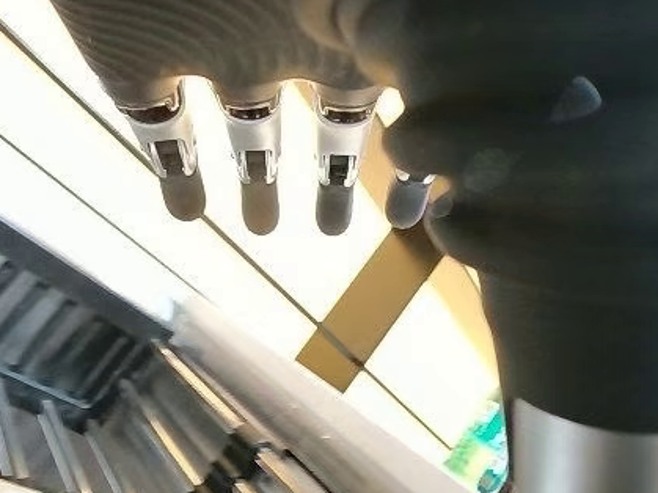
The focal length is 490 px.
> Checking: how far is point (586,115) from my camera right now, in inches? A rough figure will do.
2 inches
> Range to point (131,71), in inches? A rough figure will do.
3 inches
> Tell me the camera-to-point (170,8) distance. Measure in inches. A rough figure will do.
3 inches
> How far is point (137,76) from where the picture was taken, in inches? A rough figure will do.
3 inches
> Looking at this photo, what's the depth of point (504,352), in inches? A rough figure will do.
3 inches
